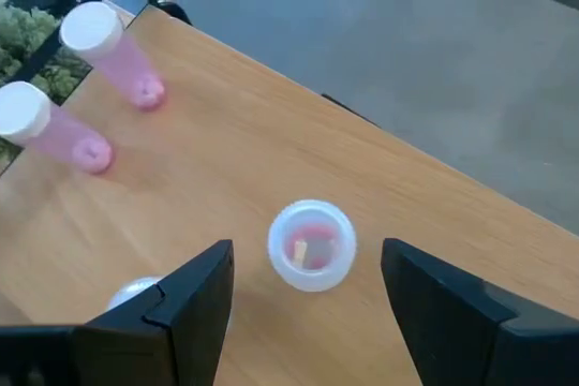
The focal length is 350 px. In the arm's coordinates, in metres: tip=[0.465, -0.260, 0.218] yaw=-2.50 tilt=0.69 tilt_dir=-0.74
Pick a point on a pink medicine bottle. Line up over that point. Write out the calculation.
Pink medicine bottle: pixel (93, 36)
Where the gripper would land: (323, 273)
Error right in the picture ≈ -0.097 m
Error up in the picture ≈ 0.100 m
Picture right, in the arm's axes = (cos(yaw), sin(yaw)) = (cos(-2.50), sin(-2.50)) = (-0.801, -0.598)
Picture up, in the arm's axes = (-sin(yaw), cos(yaw)) = (0.598, -0.801)
Move = error right × picture right + error up × picture up = -0.097 × (-0.801, -0.598) + 0.100 × (0.598, -0.801) = (0.137, -0.022) m
Target = tip + move = (0.465, -0.260) + (0.137, -0.022) = (0.602, -0.282) m
Distance to move = √(0.137² + (-0.022)²) = 0.139 m
Lined up to begin with (within 0.02 m)? 0.139 ≥ 0.02, so no
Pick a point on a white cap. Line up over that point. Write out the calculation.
White cap: pixel (19, 105)
Where the gripper would land: (323, 273)
Error right in the picture ≈ -0.127 m
Error up in the picture ≈ 0.067 m
Picture right, in the arm's axes = (cos(yaw), sin(yaw)) = (cos(-2.50), sin(-2.50)) = (-0.801, -0.598)
Picture up, in the arm's axes = (-sin(yaw), cos(yaw)) = (0.598, -0.801)
Move = error right × picture right + error up × picture up = -0.127 × (-0.801, -0.598) + 0.067 × (0.598, -0.801) = (0.142, 0.022) m
Target = tip + move = (0.465, -0.260) + (0.142, 0.022) = (0.607, -0.238) m
Distance to move = √(0.142² + 0.022²) = 0.144 m
Lined up to begin with (within 0.02 m)? 0.144 ≥ 0.02, so no
